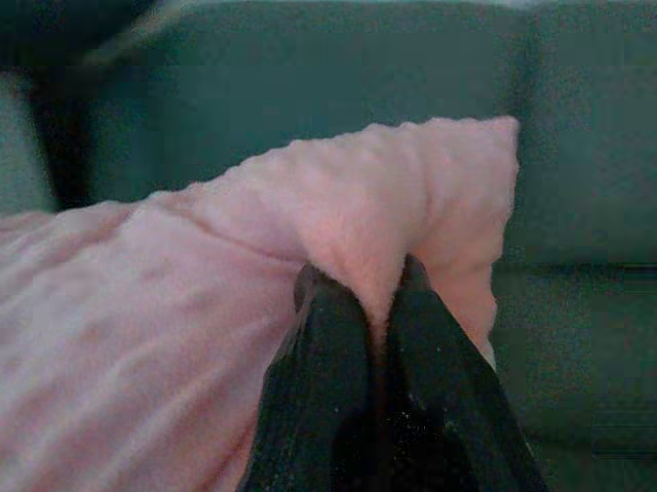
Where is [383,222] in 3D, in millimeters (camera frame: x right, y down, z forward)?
(11, -4, 83)

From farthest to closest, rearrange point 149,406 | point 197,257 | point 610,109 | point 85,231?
point 610,109
point 85,231
point 197,257
point 149,406

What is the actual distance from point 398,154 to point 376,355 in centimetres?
7.3

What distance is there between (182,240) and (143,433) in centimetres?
5.6

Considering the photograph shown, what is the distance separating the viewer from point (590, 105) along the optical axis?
50.1 cm

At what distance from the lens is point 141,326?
0.317 ft

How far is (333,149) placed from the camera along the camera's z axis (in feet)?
0.41

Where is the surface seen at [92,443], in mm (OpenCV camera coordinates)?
(-43, 36, 76)

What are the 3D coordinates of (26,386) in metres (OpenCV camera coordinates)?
(-0.063, 0.029, 0.087)

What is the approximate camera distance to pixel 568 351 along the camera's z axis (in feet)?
1.77

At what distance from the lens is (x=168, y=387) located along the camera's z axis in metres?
0.08

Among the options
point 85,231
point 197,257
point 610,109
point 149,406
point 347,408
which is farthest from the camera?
point 610,109

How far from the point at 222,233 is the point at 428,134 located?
0.08 metres

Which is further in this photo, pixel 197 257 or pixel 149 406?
pixel 197 257

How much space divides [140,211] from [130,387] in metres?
0.07

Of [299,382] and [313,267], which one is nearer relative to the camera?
[299,382]

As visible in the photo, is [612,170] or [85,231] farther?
[612,170]

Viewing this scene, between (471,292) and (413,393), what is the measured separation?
7.8cm

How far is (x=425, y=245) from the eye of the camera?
11.6cm

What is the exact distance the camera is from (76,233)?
14.1cm

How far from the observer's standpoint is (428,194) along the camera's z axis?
0.386 ft

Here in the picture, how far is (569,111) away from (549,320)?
268mm

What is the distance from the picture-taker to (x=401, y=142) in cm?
13.3
